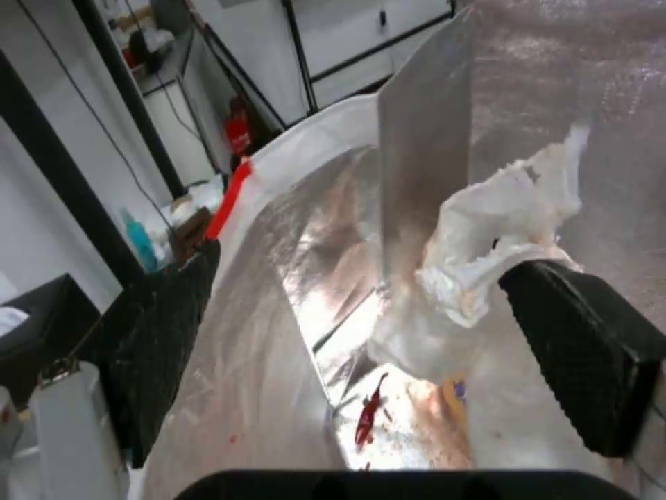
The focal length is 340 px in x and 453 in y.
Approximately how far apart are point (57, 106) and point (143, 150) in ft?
1.417

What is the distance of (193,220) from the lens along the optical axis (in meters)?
1.047

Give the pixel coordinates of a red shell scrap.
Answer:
(368, 409)

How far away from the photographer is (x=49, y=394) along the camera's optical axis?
2.48 inches

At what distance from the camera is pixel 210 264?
11.7 centimetres

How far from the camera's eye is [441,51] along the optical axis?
0.256 metres

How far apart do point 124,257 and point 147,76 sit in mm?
1075

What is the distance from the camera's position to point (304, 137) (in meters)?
0.260

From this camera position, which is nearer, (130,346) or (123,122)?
(130,346)

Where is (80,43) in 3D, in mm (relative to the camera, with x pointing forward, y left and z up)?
(920, 698, 420)

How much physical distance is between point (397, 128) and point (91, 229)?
29.39 inches

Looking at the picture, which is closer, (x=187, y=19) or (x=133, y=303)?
(x=133, y=303)

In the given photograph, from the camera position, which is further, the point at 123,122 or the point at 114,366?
the point at 123,122

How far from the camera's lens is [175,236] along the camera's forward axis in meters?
1.019

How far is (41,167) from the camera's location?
653mm

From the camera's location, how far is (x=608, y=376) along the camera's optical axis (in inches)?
3.00

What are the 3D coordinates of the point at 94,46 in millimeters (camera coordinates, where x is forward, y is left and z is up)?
(1001, 718, 449)

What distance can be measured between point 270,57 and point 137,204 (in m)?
1.890

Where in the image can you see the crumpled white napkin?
(499, 237)
